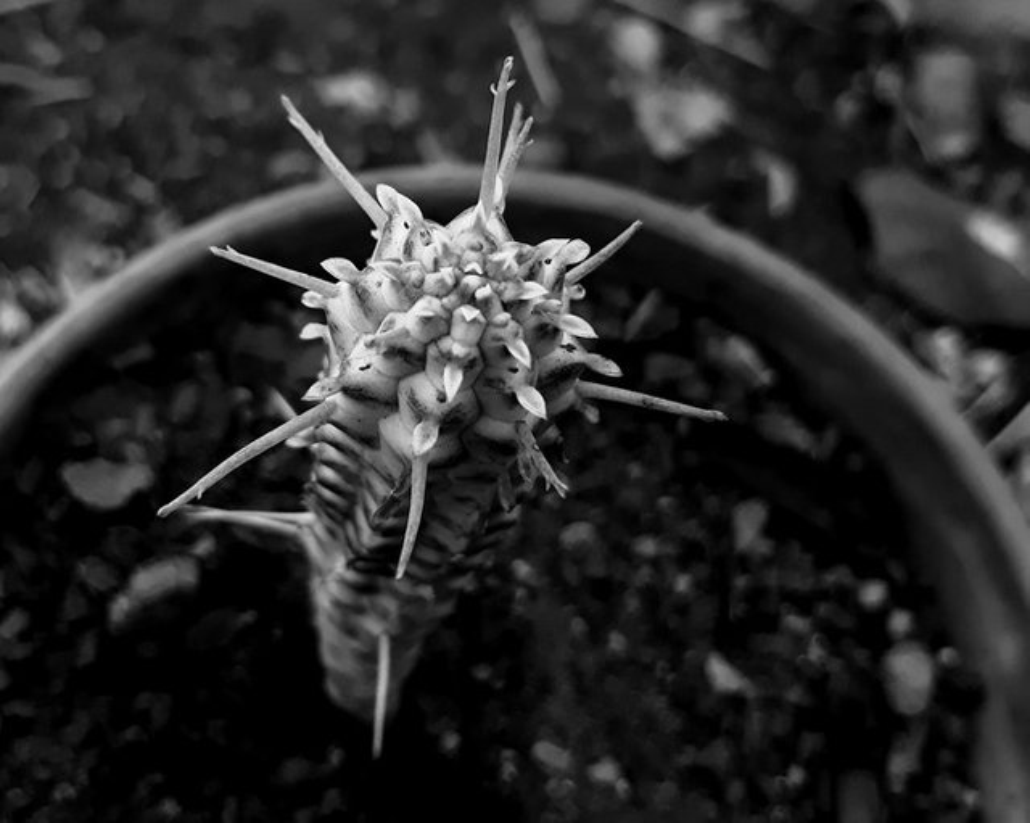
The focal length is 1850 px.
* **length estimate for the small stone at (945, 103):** 26 millimeters.
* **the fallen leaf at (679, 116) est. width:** 17 millimeters.
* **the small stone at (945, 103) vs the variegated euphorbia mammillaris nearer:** The variegated euphorbia mammillaris.
